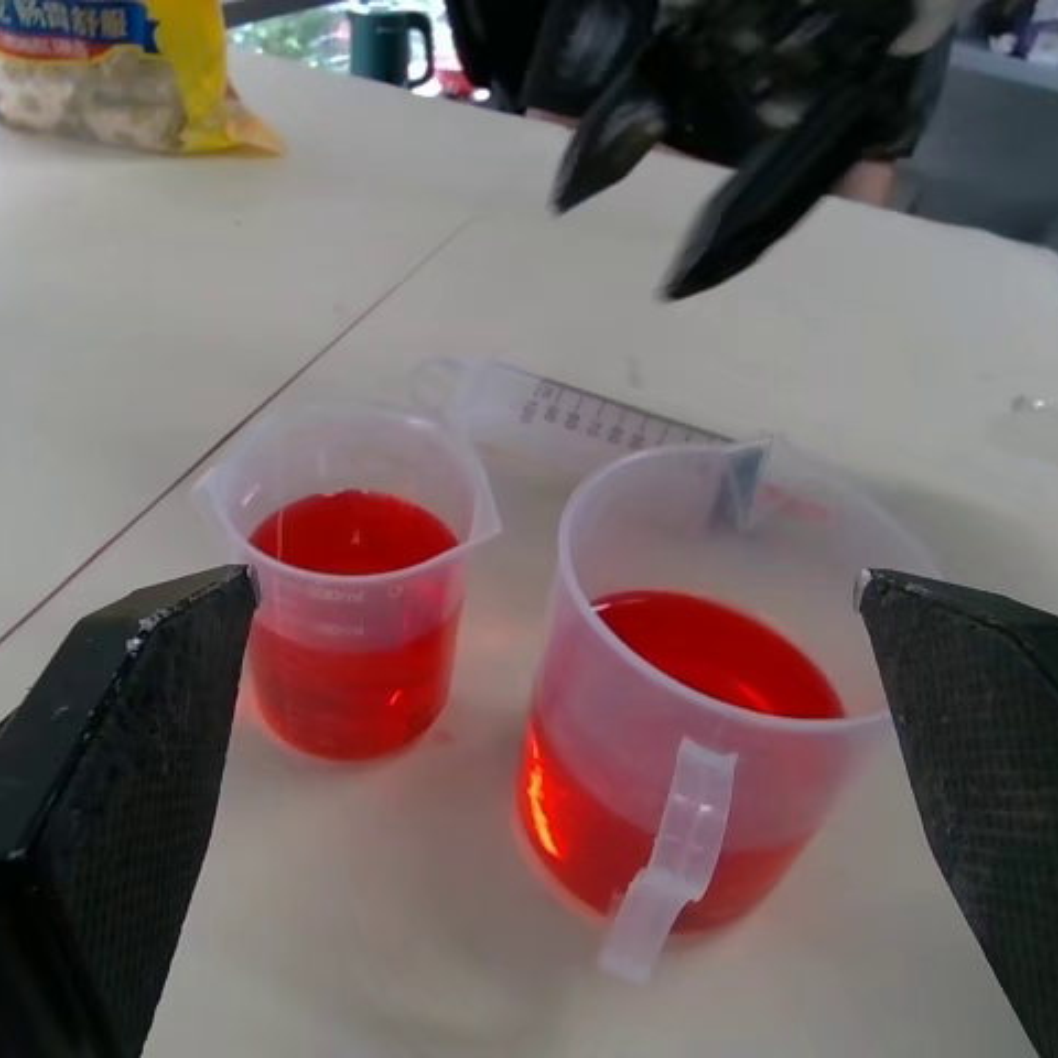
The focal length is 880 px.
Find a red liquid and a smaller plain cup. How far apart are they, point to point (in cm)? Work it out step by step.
Red liquid: at (697, 640), depth ≈ 25.6 cm
Smaller plain cup: at (349, 671), depth ≈ 23.8 cm
Gap in the image plane ≈ 10.0 cm
Depth gap = 25.6 - 23.8 = 1.8 cm
Straight-line distance = √(gap in the image plane² + depth gap²) = √(10.0² + 1.8²) = 10.2 cm
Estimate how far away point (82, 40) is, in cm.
52.2
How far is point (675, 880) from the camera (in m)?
0.175
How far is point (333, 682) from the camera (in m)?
0.241
